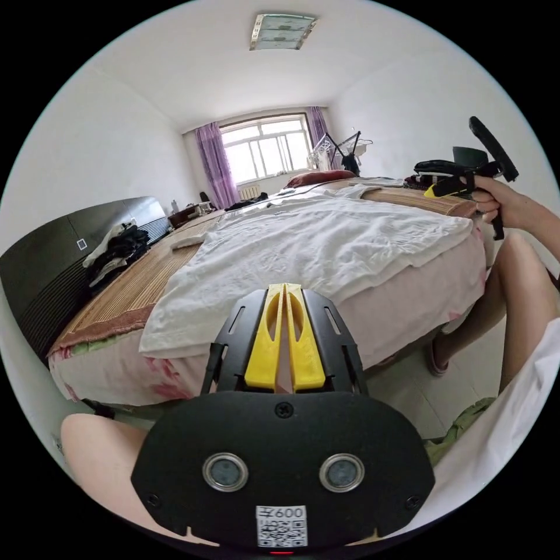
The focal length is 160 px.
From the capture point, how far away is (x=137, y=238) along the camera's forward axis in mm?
802

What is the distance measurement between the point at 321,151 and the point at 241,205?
2.763m

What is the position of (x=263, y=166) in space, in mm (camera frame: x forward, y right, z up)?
(3712, -506, 3159)

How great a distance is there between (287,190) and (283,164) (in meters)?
3.053

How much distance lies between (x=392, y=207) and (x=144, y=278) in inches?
33.97

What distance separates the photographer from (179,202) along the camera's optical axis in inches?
103.52

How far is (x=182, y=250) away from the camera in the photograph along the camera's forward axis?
631mm

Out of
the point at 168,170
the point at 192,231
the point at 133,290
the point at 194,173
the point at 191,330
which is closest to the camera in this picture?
the point at 191,330

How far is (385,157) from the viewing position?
2.266 m

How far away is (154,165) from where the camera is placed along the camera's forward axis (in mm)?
1763

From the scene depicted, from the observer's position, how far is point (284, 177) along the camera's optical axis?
388.4 centimetres

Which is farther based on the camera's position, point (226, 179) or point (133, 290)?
point (226, 179)

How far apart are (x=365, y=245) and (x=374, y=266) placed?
2.55 inches

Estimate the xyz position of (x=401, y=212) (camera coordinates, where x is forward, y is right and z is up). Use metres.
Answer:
(0.374, 0.345, 0.212)

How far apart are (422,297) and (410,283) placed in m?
0.038

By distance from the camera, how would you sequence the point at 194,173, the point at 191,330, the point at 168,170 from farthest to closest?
1. the point at 194,173
2. the point at 168,170
3. the point at 191,330

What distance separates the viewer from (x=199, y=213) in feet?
7.401

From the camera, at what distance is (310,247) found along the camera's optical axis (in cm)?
32.8

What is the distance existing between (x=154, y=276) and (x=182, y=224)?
222.1 cm

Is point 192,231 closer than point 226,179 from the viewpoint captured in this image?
Yes

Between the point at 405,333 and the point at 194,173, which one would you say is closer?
the point at 405,333

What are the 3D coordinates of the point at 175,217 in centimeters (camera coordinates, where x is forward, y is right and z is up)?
(219.7, -171.1, 109.3)

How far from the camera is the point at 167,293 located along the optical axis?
0.298 m
